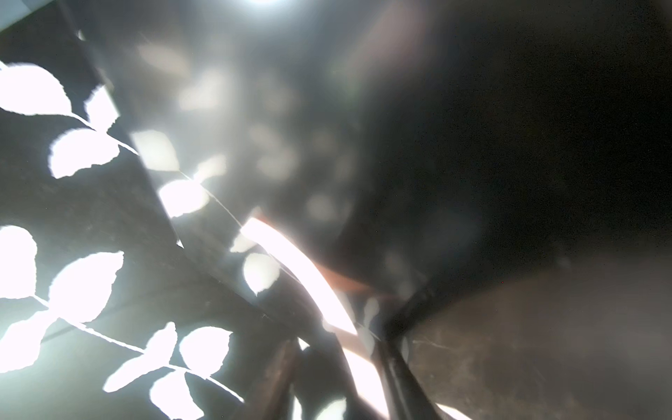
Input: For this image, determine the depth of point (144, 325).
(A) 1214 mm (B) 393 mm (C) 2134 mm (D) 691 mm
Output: (B)
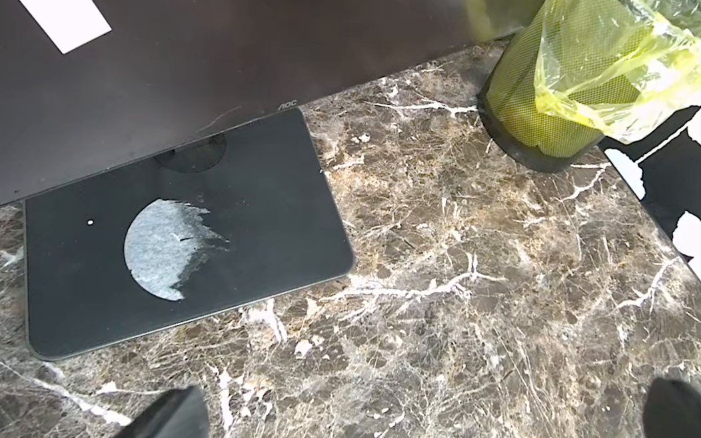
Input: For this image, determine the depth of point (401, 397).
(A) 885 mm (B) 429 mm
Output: (B)
